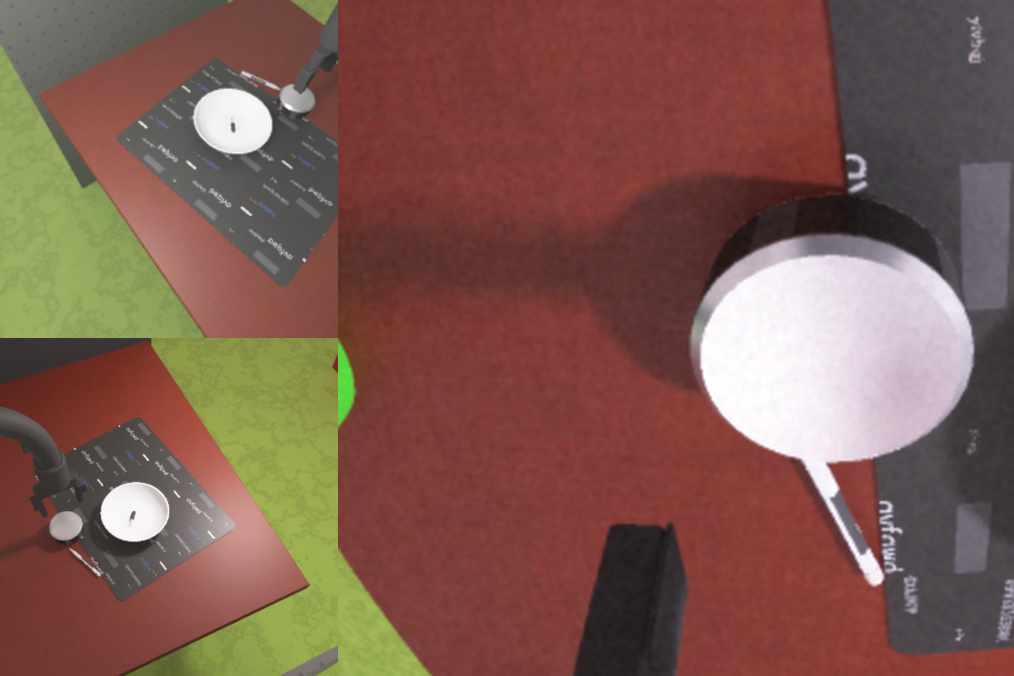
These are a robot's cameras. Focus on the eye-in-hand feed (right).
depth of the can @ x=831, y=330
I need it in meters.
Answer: 0.188 m
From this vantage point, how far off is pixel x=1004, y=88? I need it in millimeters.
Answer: 169 mm
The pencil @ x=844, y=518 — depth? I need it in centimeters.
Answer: 27.7 cm
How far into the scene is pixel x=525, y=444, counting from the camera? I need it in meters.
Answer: 0.300 m
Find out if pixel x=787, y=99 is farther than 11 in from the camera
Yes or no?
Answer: no
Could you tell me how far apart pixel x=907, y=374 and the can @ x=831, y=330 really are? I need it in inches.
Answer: 1.1 in
